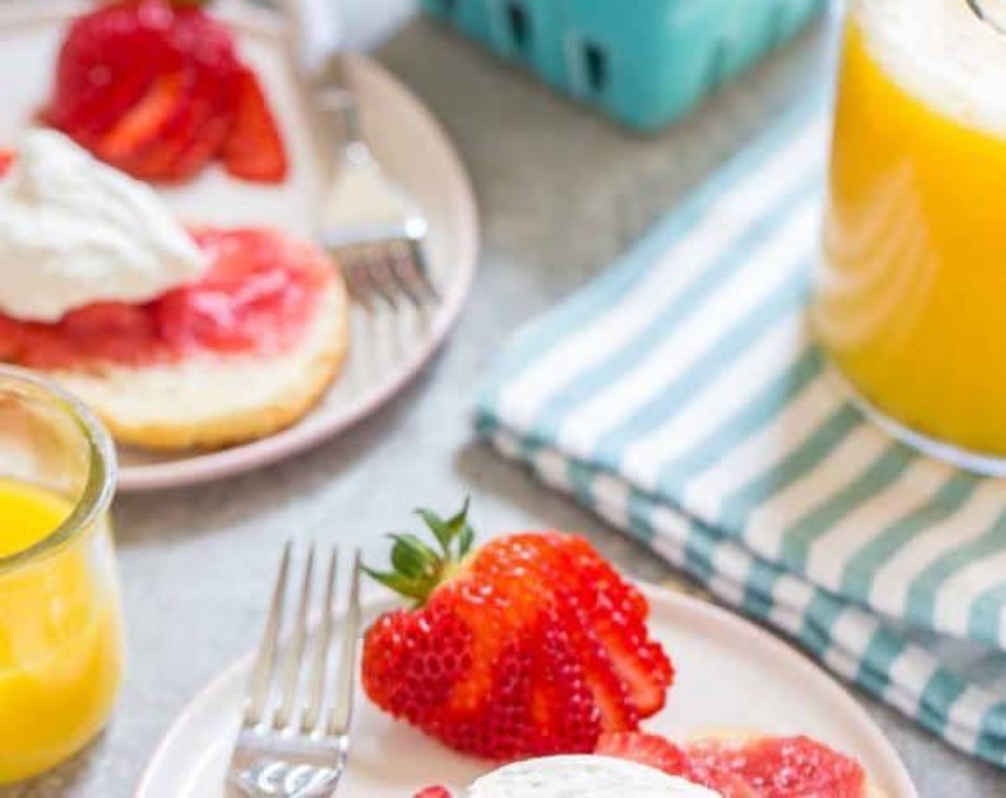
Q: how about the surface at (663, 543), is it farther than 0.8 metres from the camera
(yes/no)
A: No
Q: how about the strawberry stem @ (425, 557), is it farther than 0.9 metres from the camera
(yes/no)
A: No
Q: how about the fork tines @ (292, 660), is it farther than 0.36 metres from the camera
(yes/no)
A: Yes
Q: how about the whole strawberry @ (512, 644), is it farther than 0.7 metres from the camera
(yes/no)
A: No
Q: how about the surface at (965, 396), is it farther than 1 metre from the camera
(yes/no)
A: No
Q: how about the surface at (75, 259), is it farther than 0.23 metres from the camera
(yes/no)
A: Yes
